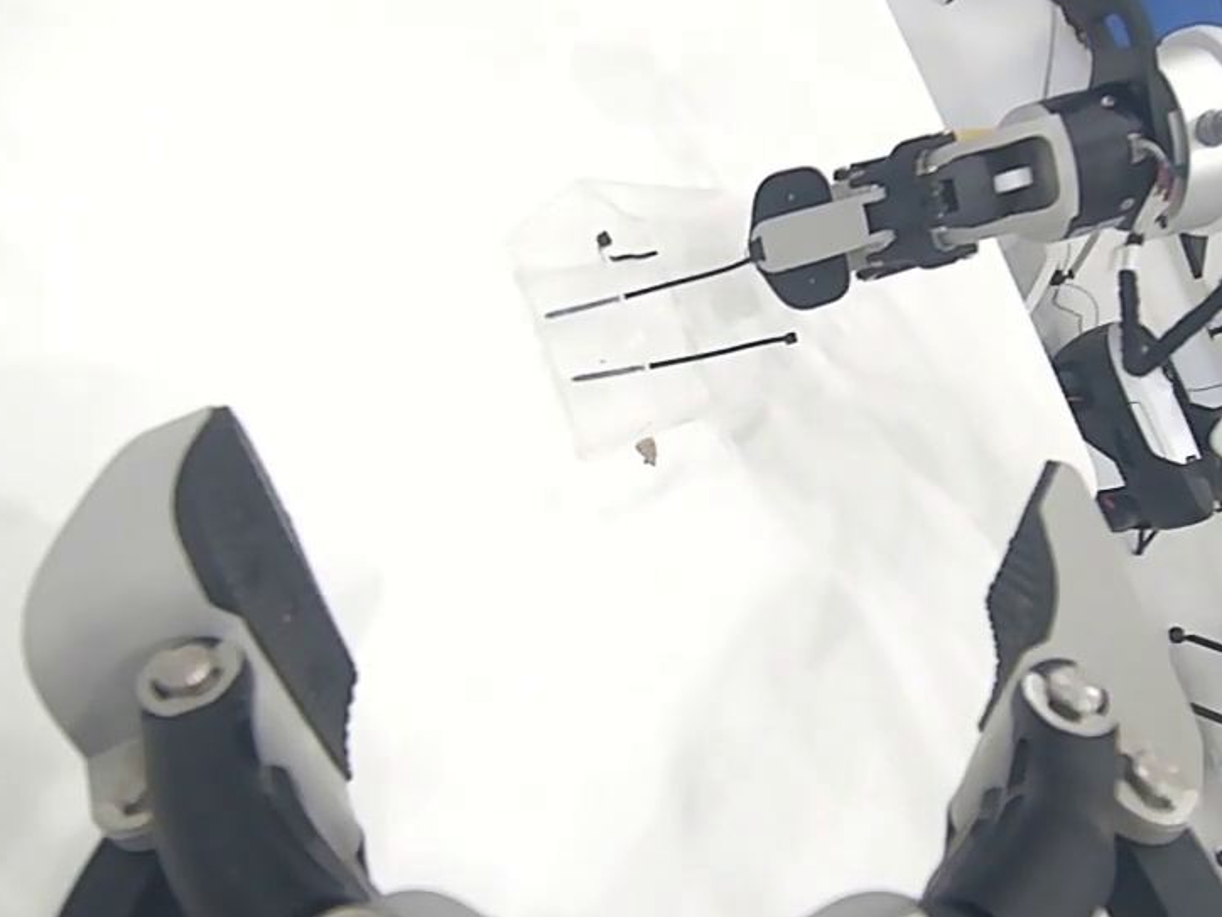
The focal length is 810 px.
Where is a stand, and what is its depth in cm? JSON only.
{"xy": [635, 210], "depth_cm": 37.6}
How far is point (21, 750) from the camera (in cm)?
15.9
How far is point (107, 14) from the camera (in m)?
0.222
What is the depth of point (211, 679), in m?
0.076
